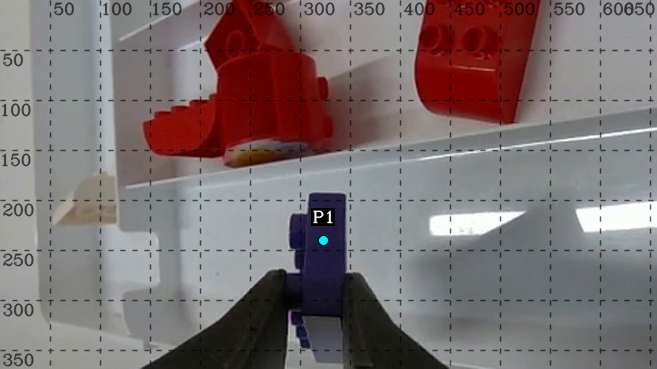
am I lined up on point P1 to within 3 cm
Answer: Yes
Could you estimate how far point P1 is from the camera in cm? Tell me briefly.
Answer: The camera is 14.2 cm from point P1.
